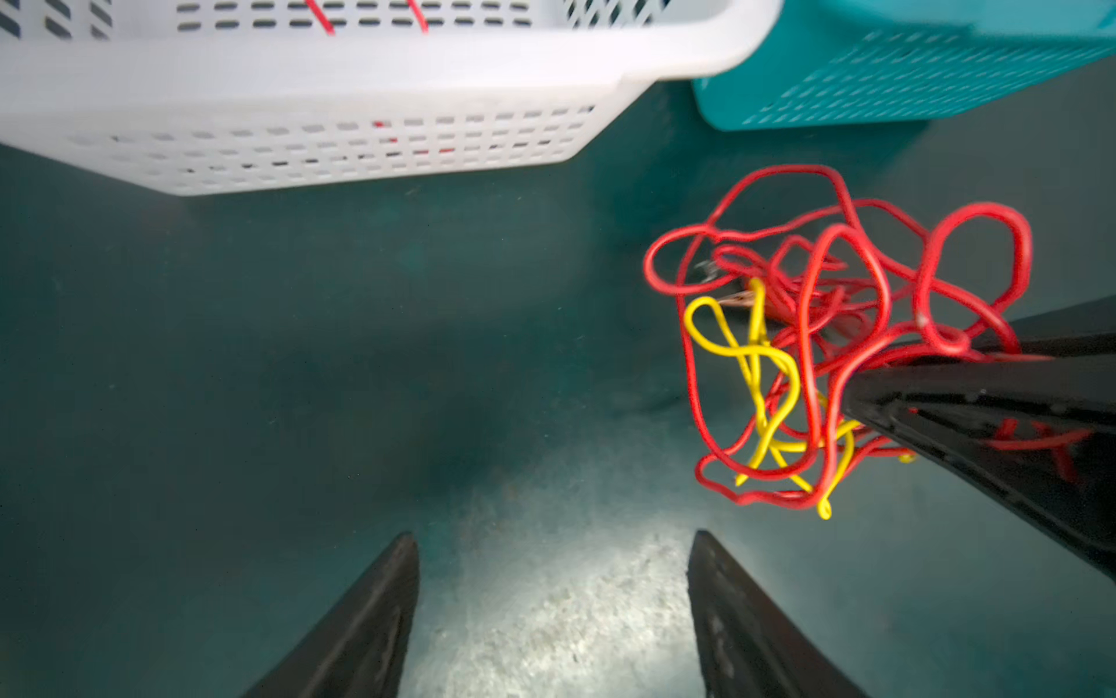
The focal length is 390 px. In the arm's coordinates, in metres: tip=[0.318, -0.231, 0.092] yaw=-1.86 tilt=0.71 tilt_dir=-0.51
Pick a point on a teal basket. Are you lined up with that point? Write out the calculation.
Teal basket: pixel (854, 61)
Where the gripper would land if it went straight down: (513, 503)
Offset right in the image ≈ 0.135 m
Offset up in the image ≈ 0.171 m
Image right, in the arm's axes = (cos(yaw), sin(yaw)) = (cos(-1.86), sin(-1.86)) = (-0.285, -0.958)
Image up, in the arm's axes = (-sin(yaw), cos(yaw)) = (0.958, -0.285)
Move = offset right × image right + offset up × image up = 0.135 × (-0.285, -0.958) + 0.171 × (0.958, -0.285) = (0.125, -0.178) m
New position = tip + move = (0.318, -0.231) + (0.125, -0.178) = (0.443, -0.409) m
Distance to move = √(0.125² + (-0.178)²) = 0.218 m
Lined up (within 0.02 m)? 0.218 ≥ 0.02, so no
